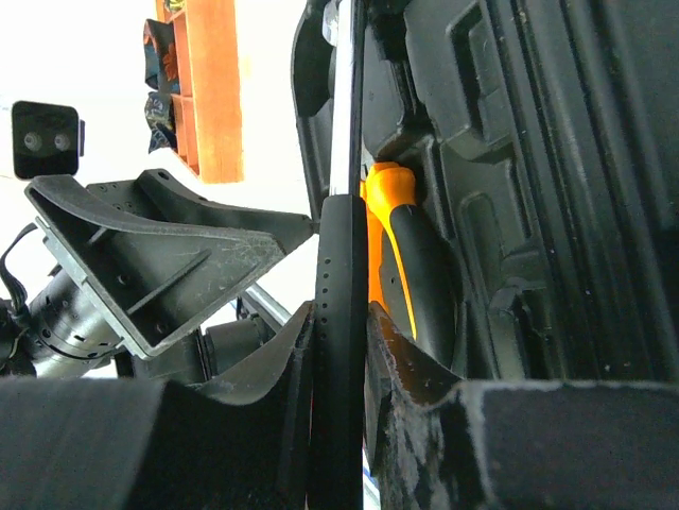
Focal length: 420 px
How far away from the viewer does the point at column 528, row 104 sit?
About 4.0 inches
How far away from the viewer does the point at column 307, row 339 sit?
About 4.1 inches
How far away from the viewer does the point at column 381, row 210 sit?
About 7.1 inches
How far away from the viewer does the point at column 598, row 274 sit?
About 3.8 inches
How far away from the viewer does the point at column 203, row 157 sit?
About 17.5 inches
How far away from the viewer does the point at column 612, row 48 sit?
About 3.5 inches
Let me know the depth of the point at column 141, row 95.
About 24.9 inches
